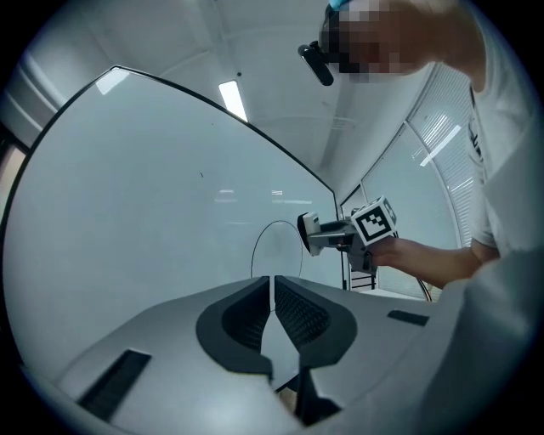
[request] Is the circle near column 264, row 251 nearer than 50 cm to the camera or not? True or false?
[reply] true
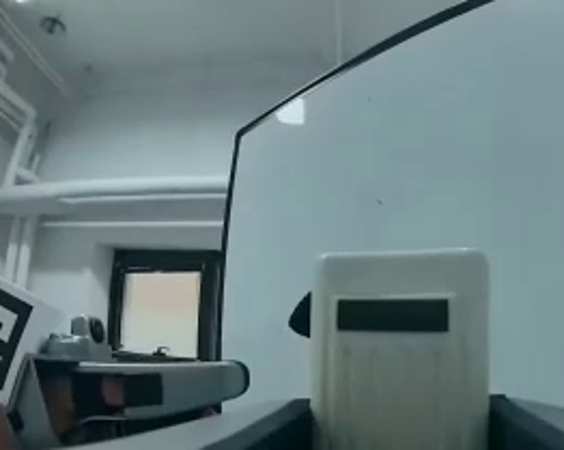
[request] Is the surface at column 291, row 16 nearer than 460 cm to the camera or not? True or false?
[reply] true
